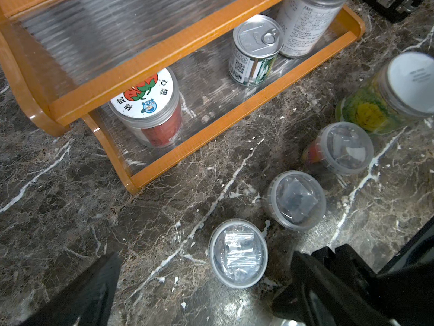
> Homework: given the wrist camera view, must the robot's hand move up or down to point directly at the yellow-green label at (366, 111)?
up
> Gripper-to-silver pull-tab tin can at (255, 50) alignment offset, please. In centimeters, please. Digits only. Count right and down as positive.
(+7.2, -9.9)
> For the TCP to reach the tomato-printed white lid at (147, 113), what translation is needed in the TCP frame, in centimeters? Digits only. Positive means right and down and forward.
(-6.5, -3.8, +14.1)
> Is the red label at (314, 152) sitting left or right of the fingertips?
right
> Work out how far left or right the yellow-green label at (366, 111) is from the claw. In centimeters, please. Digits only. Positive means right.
+23.7
